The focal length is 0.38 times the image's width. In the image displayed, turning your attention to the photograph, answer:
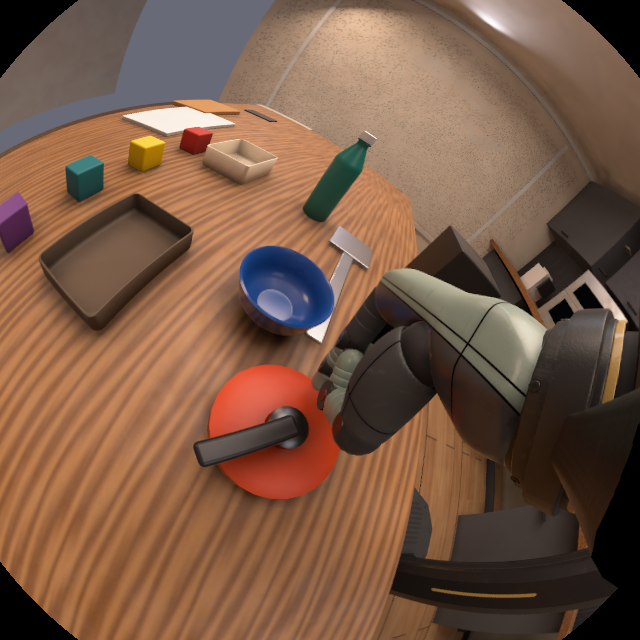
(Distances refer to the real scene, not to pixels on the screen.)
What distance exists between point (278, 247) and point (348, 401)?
0.700ft

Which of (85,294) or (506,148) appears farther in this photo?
(506,148)

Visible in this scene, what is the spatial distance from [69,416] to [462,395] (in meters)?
0.26

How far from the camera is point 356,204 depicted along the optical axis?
0.63 m

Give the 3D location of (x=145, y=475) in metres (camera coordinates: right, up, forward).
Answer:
(-0.138, -0.123, 0.127)

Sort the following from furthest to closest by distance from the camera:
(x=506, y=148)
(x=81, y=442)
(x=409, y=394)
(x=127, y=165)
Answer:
(x=506, y=148) > (x=127, y=165) > (x=81, y=442) > (x=409, y=394)

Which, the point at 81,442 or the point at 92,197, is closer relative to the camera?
the point at 81,442

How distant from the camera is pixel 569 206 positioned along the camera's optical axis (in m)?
1.47

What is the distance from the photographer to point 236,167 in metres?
0.36

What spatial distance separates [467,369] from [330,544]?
0.753ft

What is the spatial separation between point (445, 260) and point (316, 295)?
0.25 m

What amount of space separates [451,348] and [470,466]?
2054 millimetres

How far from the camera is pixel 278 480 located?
16.1cm

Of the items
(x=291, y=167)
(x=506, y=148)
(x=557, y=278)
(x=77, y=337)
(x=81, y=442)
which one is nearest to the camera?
(x=81, y=442)

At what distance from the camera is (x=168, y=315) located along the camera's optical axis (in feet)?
0.69

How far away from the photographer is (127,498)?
107 millimetres

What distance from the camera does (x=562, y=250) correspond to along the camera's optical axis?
1708mm

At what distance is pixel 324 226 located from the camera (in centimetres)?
45.7

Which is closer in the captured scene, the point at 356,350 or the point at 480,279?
the point at 356,350

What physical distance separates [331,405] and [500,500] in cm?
262.5

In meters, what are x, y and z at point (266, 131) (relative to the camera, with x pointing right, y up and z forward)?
(-0.194, 0.685, 0.677)

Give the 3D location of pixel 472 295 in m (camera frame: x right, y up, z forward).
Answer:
(0.057, 0.009, 0.078)

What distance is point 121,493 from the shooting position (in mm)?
107
